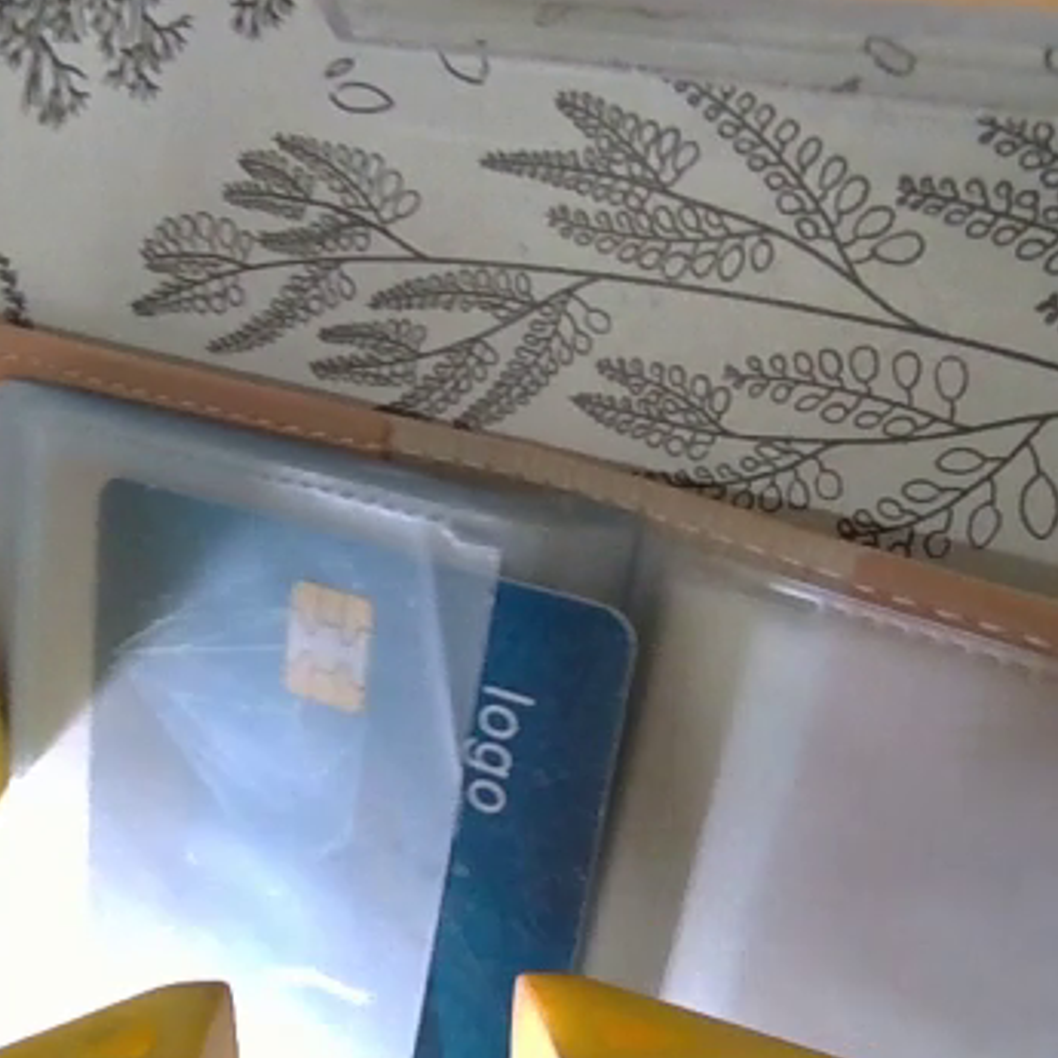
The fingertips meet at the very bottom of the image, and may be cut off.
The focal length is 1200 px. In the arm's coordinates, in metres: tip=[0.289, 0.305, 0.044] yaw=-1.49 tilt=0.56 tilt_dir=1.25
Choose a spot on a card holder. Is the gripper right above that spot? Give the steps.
Card holder: at (982, 841)
Where the gripper would land: (464, 944)
Offset right in the picture ≈ 0.040 m
Offset up in the picture ≈ 0.014 m
Picture right, in the arm's axes = (cos(yaw), sin(yaw)) = (cos(-1.49), sin(-1.49)) = (0.081, -0.997)
Picture up, in the arm's axes = (-sin(yaw), cos(yaw)) = (0.997, 0.081)
Move = offset right × picture right + offset up × picture up = 0.040 × (0.081, -0.997) + 0.014 × (0.997, 0.081) = (0.017, -0.039) m
Goal = tip + move = (0.289, 0.305) + (0.017, -0.039) = (0.306, 0.266) m
Distance to move = √(0.017² + (-0.039)²) = 0.043 m
Lined up (within 0.02 m)? 0.043 ≥ 0.02, so no
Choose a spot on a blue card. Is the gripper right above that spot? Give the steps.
Blue card: at (541, 752)
Where the gripper would land: (464, 944)
Offset right in the picture ≈ 0.007 m
Offset up in the picture ≈ 0.019 m
Picture right, in the arm's axes = (cos(yaw), sin(yaw)) = (cos(-1.49), sin(-1.49)) = (0.081, -0.997)
Picture up, in the arm's axes = (-sin(yaw), cos(yaw)) = (0.997, 0.081)
Move = offset right × picture right + offset up × picture up = 0.007 × (0.081, -0.997) + 0.019 × (0.997, 0.081) = (0.020, -0.005) m
Goal = tip + move = (0.289, 0.305) + (0.020, -0.005) = (0.309, 0.300) m
Distance to move = √(0.020² + (-0.005)²) = 0.021 m
Lined up (within 0.02 m)? 0.021 ≥ 0.02, so no
